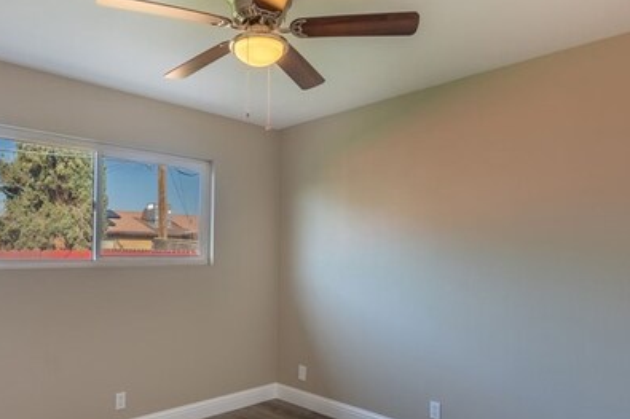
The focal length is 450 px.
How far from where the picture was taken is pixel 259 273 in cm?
408

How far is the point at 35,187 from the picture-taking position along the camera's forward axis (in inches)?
110

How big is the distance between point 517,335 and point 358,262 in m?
1.26

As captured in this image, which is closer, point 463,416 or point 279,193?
point 463,416

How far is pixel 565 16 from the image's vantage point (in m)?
2.42

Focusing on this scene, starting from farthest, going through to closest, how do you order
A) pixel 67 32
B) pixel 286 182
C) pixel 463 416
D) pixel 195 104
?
1. pixel 286 182
2. pixel 195 104
3. pixel 463 416
4. pixel 67 32

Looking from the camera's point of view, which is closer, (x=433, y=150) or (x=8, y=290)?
(x=8, y=290)

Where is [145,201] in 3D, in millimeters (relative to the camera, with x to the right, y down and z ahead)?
(-1310, -56, 3381)

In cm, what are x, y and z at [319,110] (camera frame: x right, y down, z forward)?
(2, -80, 381)

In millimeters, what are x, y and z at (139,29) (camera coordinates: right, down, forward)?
(-924, -933, 2364)

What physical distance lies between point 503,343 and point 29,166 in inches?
126

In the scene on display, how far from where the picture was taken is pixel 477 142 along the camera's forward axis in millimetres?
3082

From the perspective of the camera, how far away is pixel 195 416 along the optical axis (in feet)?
11.2

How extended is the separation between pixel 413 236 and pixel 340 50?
55.2 inches

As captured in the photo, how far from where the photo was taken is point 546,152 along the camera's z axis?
281cm

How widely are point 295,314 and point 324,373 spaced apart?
0.59 metres

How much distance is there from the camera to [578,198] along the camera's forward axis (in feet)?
8.81

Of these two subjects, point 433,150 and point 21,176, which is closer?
point 21,176

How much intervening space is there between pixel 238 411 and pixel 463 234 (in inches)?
91.5

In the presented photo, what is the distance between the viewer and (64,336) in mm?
2769

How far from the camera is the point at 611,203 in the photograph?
2.58 metres

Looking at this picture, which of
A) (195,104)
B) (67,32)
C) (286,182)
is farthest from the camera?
(286,182)

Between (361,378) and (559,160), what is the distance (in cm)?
205
